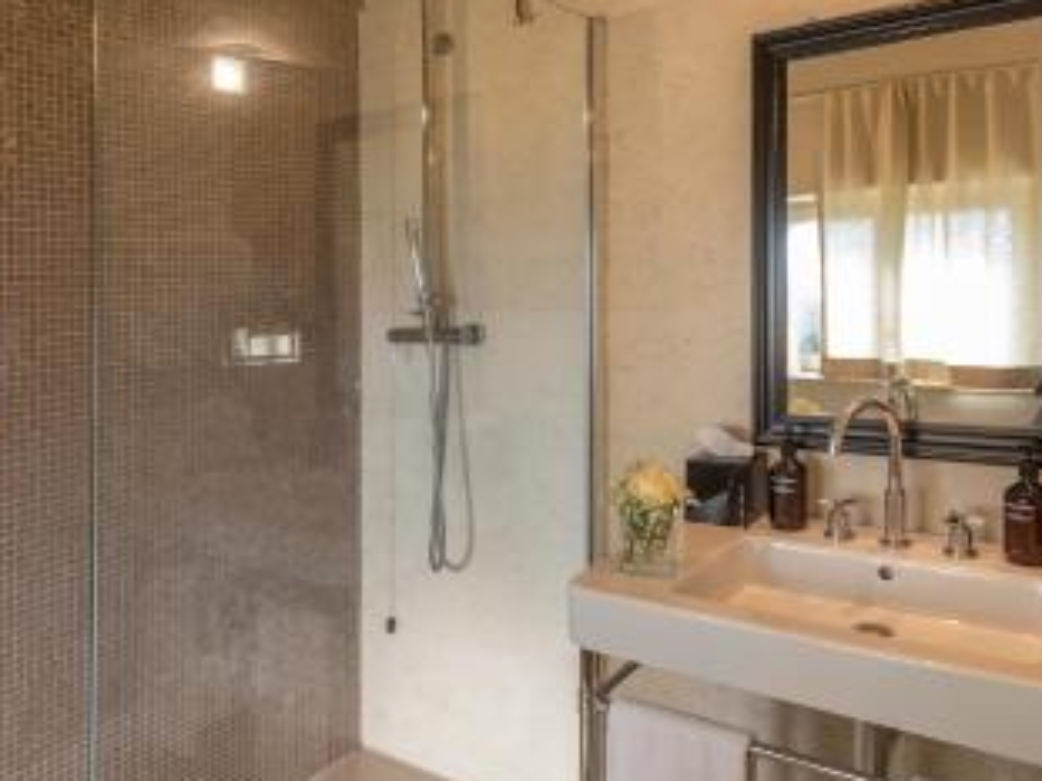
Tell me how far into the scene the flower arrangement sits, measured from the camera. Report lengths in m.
1.61 meters

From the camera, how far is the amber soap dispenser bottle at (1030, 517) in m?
1.60 meters

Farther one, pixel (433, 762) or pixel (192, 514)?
pixel (433, 762)

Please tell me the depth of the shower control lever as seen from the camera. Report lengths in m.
2.30 meters

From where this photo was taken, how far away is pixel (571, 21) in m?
2.13 meters

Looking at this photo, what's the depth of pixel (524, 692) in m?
2.29 meters

